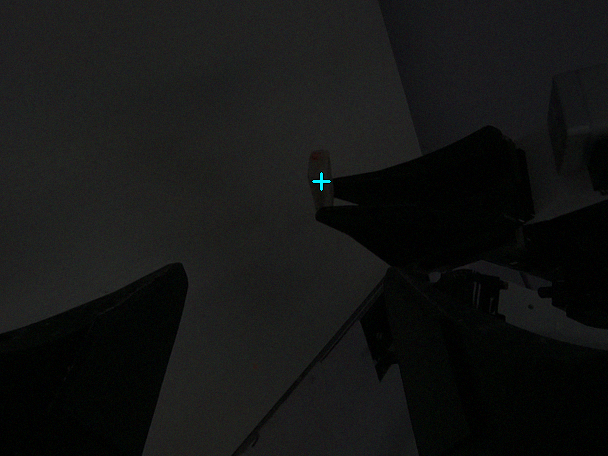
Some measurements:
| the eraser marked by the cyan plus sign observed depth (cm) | 24 |
